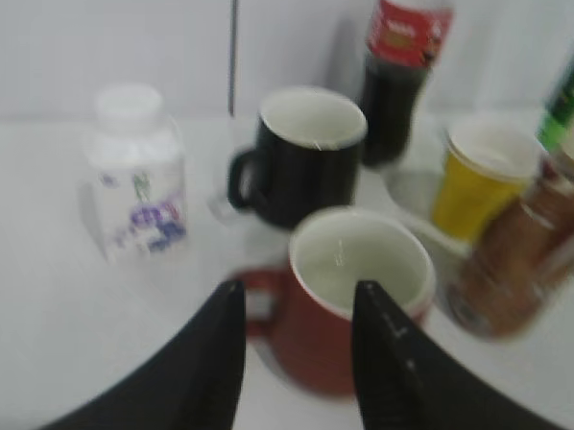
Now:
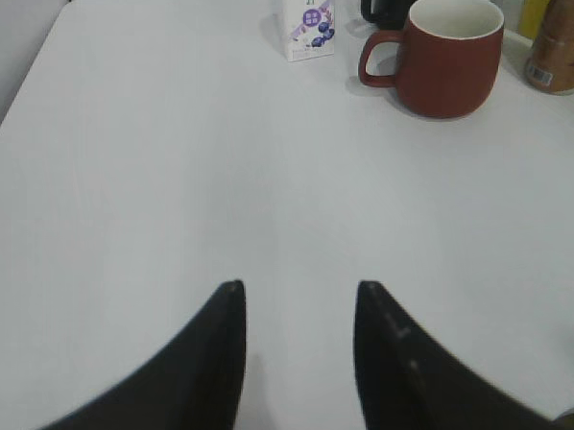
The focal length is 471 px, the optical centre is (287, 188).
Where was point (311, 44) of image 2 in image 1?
[147, 248]
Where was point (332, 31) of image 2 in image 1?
[182, 231]
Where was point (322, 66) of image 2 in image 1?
[166, 280]
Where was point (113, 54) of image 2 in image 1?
out of view
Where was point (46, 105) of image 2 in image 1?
out of view
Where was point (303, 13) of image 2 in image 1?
[132, 213]
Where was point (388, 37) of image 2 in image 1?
[257, 281]
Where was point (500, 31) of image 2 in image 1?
[429, 294]
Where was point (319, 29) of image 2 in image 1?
[159, 229]
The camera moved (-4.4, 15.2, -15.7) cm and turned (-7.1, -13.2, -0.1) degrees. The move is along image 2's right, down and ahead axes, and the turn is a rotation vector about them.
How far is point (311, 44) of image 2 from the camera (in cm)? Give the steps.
In image 1: (147, 248)
Lens distortion: small
Corrected for the turn = (147, 248) rotated by (7.1, 13.2, 0.1) degrees = (260, 188)
Shift in y = 188 − 44 = 144 px
Pixels from centre = 188 − 188 = 0 px
Depth = (focal length × move down − pixels from centre × move ahead) ÷ shift = (471 × 15.2 − 0 × (-15.7)) ÷ 144 = (7159.2 − 0) ÷ 144 = 7159.2 ÷ 144 = 49.7 cm
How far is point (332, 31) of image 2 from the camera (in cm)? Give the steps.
In image 1: (182, 231)
Lens distortion: small
Corrected for the turn = (182, 231) rotated by (7.1, 13.2, 0.1) degrees = (292, 172)
Shift in y = 172 − 31 = 141 px
Pixels from centre = 172 − 188 = -16 px
Depth = (focal length × move down − pixels from centre × move ahead) ÷ shift = (471 × 15.2 − (-16) × (-15.7)) ÷ 141 = (7159.2 − 251.2) ÷ 141 = 6908 ÷ 141 = 49.0 cm
